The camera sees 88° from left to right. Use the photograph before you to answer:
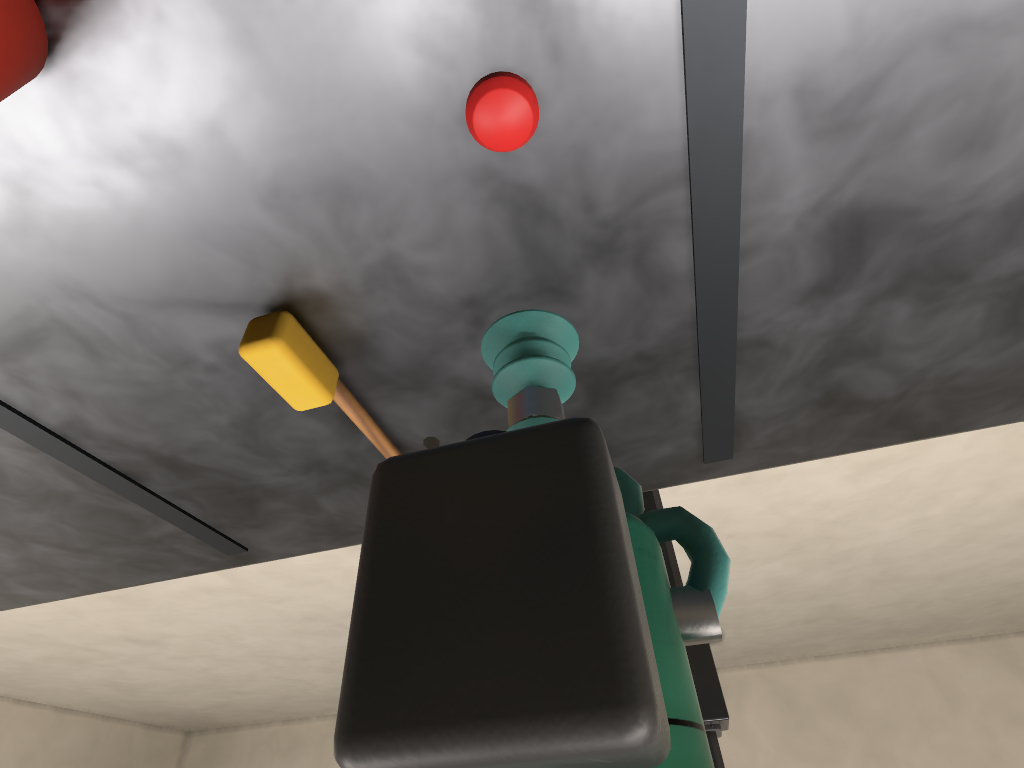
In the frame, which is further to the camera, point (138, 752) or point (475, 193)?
point (138, 752)

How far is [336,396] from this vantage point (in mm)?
355

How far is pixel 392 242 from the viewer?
0.921 ft

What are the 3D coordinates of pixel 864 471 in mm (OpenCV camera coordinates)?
(1424, 353, 2148)

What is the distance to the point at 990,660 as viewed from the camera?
409.6 centimetres

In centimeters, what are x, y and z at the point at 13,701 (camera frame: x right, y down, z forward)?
(-394.0, 251.0, 420.4)

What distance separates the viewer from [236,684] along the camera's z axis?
4.219 meters

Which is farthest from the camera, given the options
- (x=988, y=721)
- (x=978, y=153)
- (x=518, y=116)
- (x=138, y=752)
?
(x=138, y=752)

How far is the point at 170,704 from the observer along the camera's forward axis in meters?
4.626

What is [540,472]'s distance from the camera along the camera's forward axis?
0.063 meters

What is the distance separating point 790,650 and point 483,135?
511.5 centimetres

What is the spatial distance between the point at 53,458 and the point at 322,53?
39.1 centimetres

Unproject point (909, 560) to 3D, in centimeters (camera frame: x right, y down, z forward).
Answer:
(217.2, 96.4, 290.5)

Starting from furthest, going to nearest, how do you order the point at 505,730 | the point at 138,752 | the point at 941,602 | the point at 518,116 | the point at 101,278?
the point at 138,752 → the point at 941,602 → the point at 101,278 → the point at 518,116 → the point at 505,730

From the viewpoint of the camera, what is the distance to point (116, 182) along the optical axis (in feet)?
0.817

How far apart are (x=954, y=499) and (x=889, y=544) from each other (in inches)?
18.37

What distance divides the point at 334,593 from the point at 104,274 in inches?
115.48

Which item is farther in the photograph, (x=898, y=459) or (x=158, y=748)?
(x=158, y=748)

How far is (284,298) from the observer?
1.001 ft

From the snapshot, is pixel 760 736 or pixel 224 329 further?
pixel 760 736

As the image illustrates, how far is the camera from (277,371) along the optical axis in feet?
0.980

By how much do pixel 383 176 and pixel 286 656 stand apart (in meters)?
4.266

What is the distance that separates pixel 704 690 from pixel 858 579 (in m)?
2.660
